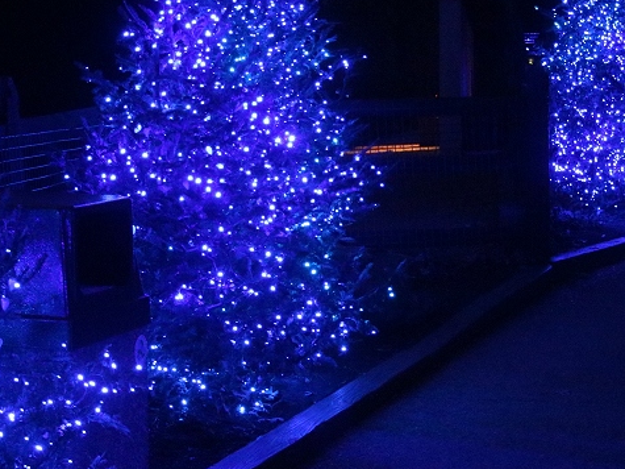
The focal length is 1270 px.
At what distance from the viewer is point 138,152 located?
7.82 metres

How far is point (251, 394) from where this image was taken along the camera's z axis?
7770 mm

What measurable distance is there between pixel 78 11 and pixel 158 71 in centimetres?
1178

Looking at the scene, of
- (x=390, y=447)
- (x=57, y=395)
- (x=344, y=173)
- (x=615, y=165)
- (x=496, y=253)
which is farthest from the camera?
(x=615, y=165)

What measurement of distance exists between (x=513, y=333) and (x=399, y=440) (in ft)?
10.1

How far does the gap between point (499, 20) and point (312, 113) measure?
1493 centimetres

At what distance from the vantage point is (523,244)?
12.7 meters

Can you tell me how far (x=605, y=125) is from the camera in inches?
642

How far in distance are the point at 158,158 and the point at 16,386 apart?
9.19 feet

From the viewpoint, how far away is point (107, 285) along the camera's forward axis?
5753 mm

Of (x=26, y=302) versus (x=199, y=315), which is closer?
(x=26, y=302)

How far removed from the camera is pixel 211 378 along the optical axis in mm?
7637

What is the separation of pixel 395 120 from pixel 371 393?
542cm

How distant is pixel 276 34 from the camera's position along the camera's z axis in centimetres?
843

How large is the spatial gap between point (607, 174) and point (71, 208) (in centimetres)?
1185

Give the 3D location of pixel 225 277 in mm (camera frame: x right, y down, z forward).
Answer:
(-533, 262, 7902)

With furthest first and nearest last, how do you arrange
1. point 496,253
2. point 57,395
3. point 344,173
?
point 496,253
point 344,173
point 57,395

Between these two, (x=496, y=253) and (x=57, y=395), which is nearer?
(x=57, y=395)

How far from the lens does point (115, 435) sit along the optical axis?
18.9 feet

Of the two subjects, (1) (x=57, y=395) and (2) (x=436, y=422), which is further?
(2) (x=436, y=422)

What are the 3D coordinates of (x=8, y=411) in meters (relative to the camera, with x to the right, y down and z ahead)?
(-1.20, 0.70, 5.15)

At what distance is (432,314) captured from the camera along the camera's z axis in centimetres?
1061

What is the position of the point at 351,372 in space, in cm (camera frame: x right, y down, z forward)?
(28, 96, 888)
